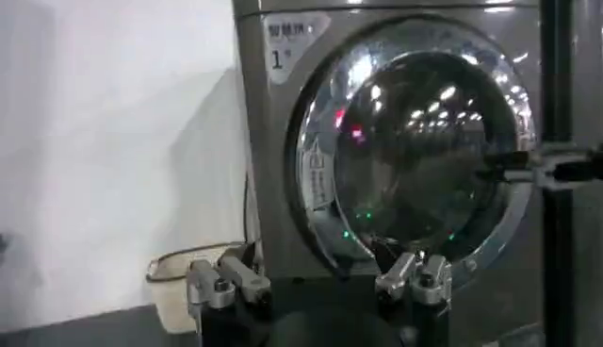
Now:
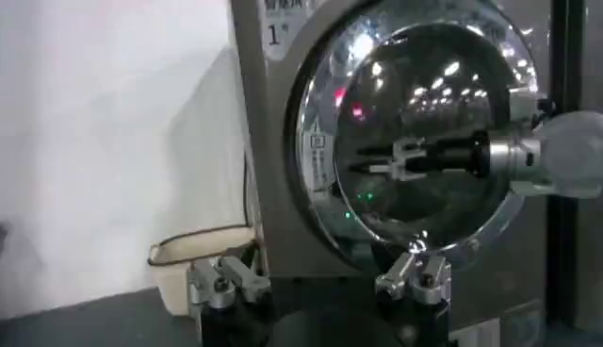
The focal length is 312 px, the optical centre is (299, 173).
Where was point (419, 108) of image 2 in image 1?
[417, 130]
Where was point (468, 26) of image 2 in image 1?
[461, 55]
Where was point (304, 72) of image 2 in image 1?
[305, 95]
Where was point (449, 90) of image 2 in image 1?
[446, 114]
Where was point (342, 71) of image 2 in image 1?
[342, 94]
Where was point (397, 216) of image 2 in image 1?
[395, 236]
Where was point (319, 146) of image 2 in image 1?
[319, 166]
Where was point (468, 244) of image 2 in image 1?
[466, 265]
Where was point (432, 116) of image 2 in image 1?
[430, 138]
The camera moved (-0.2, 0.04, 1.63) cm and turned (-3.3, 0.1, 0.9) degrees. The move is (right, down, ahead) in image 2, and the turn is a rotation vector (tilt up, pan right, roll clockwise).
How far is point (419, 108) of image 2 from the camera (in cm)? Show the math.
Same point in image 1: (417, 130)
Lens distortion: small
With the camera's turn undone = (417, 130) rotated by (3.3, -0.1, -0.9) degrees = (417, 110)
Shift in x = 417 - 419 = -2 px, too small to triangulate
Depth ≈ 63.0 cm
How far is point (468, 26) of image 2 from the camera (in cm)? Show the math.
Same point in image 1: (461, 55)
Lens distortion: small
With the camera's turn undone = (461, 55) rotated by (3.3, -0.1, -0.9) degrees = (462, 31)
Shift in x = 462 - 468 = -6 px, too small to triangulate
Depth ≈ 56.9 cm
